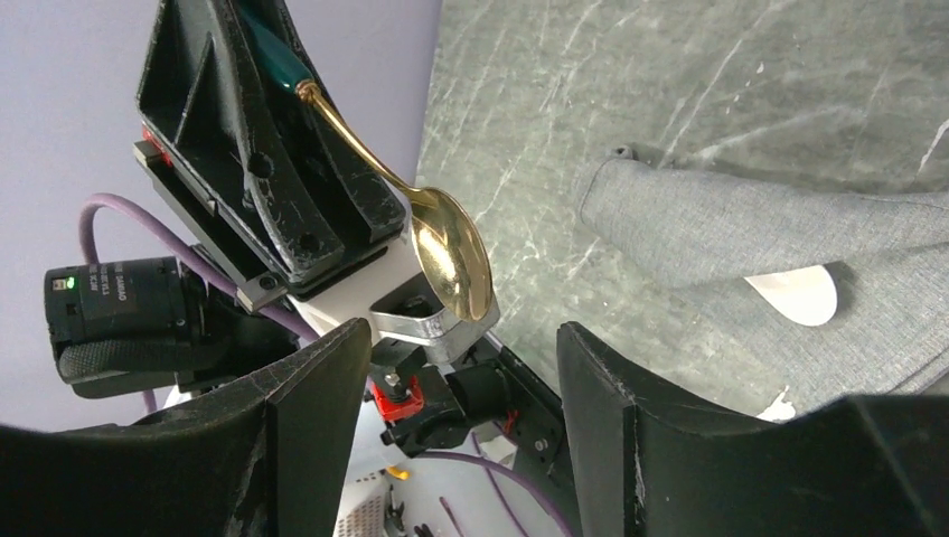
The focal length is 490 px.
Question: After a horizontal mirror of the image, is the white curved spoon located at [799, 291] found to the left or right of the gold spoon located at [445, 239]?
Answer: Left

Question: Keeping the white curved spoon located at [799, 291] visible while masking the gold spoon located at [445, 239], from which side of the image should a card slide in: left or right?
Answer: Left

